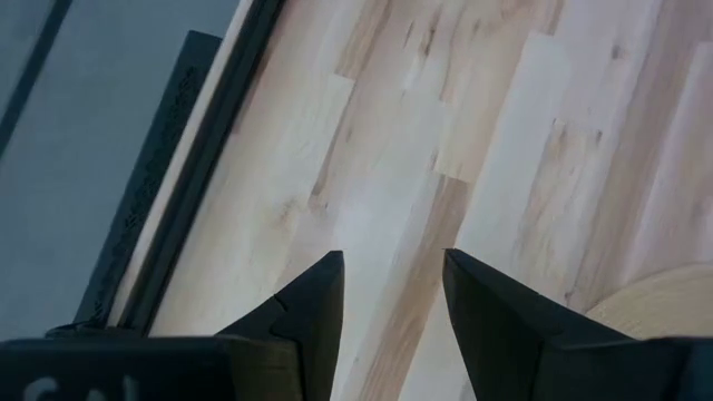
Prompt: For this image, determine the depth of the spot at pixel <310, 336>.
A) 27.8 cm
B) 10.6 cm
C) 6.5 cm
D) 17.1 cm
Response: C

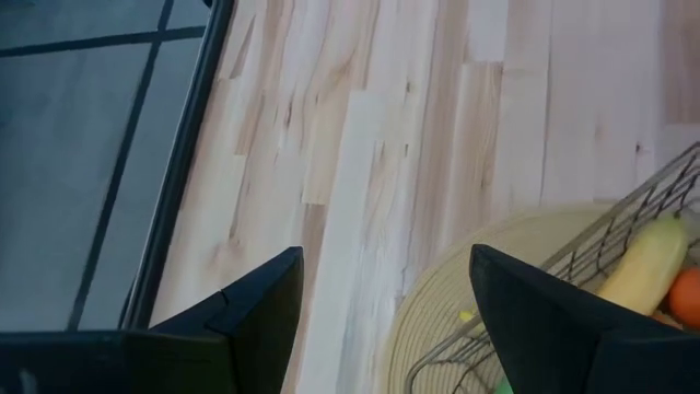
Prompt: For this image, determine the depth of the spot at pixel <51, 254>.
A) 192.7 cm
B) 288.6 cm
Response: A

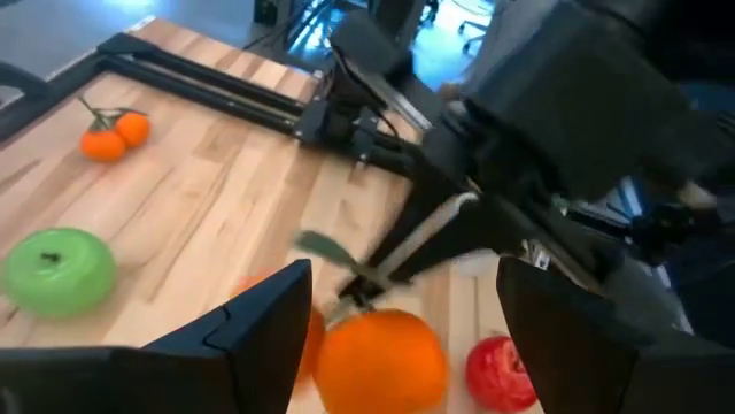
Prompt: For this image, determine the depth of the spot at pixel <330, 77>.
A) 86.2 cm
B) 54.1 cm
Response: B

